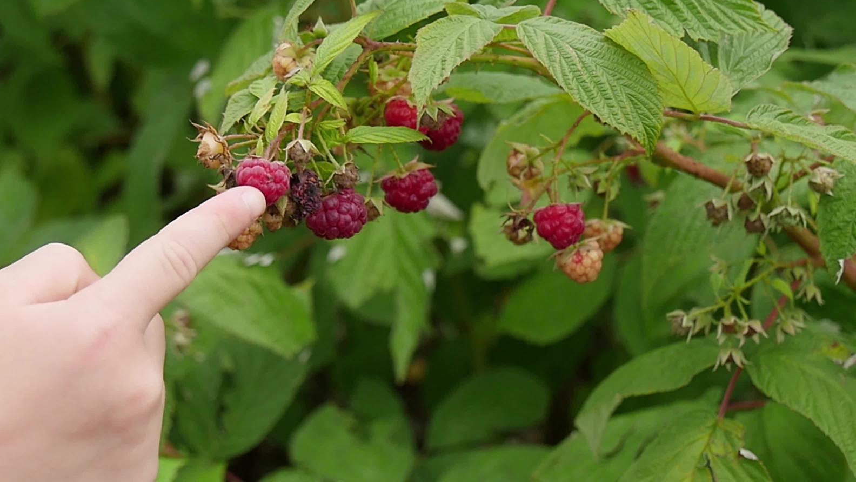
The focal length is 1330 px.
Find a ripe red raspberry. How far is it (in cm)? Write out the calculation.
Pixel: (338, 215)
Edge pixels: (309, 229), (364, 202)
Span in the image = √((364 − 309)² + (229 − 202)²) = 61 px
Physical span ≈ 1.8 cm
Distance from the camera = focal length × physical span ÷ span in the image = 1330 × 1.8 ÷ 61 = 39.2 cm
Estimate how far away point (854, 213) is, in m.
0.43
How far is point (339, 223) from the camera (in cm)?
39.2
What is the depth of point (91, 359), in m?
0.35
